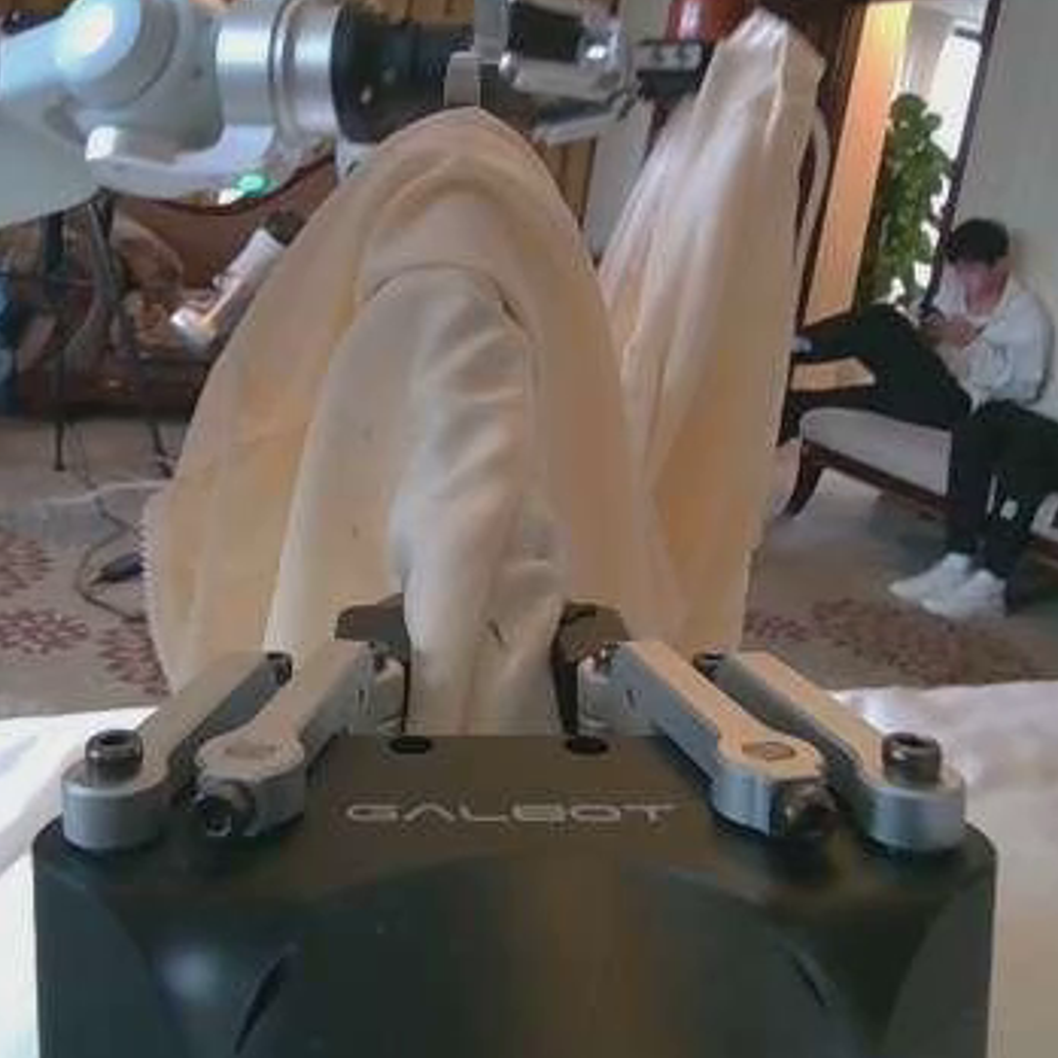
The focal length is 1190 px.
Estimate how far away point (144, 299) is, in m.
3.947
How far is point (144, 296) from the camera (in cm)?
395.3
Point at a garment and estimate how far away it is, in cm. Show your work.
Position in the image: (916, 387)
Edges: (865, 309), (874, 412)
Size in pixels = sqrt((874 - 865)^2 + (412 - 309)^2) = 103 px
Real size: about 37.4 cm
Depth = focal length * real size / size in pixels = 1190 * 37.4 / 103 = 432.1 cm
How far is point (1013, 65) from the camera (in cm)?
443.7
